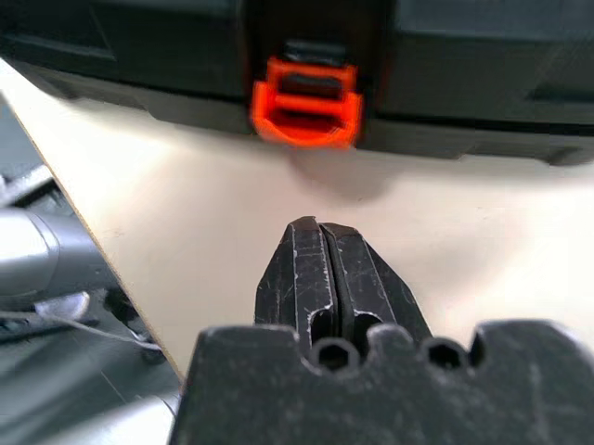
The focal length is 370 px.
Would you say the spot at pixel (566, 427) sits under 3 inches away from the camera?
yes

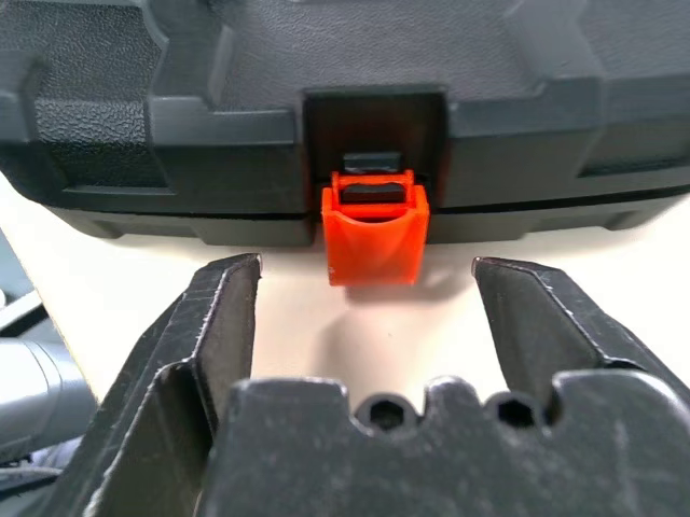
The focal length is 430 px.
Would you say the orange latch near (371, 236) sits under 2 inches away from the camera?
no

